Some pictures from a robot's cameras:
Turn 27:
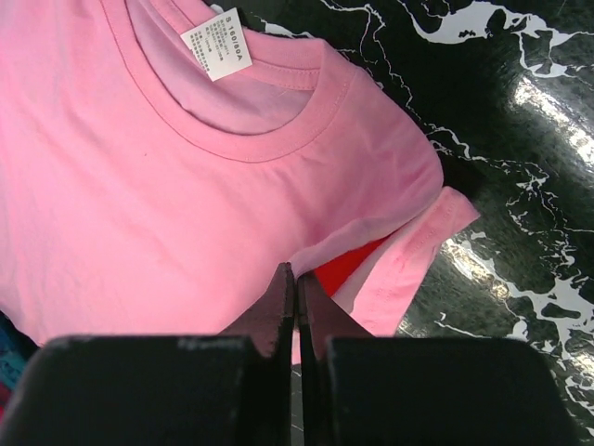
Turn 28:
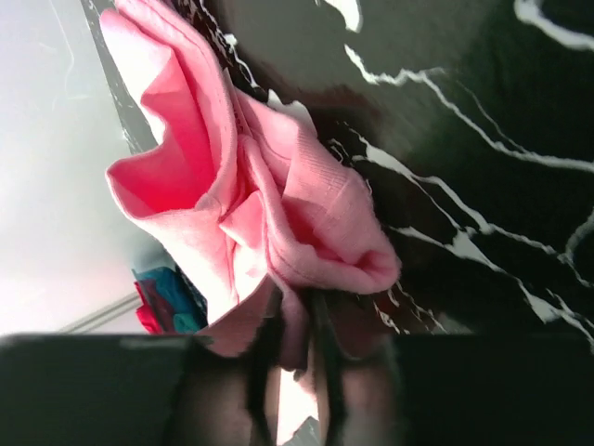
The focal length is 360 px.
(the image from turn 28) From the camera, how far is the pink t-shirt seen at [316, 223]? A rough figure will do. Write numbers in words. Twelve centimetres.
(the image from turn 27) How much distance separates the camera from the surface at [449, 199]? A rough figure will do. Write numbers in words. Seventeen centimetres.
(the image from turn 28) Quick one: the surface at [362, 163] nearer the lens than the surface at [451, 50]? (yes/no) No.
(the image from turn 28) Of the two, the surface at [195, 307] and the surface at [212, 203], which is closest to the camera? The surface at [212, 203].
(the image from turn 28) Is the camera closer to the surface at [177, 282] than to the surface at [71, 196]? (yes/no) No.
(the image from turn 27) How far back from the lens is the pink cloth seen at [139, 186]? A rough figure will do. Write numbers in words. Twenty-nine centimetres.
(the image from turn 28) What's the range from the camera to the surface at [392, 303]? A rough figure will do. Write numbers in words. Thirteen centimetres.
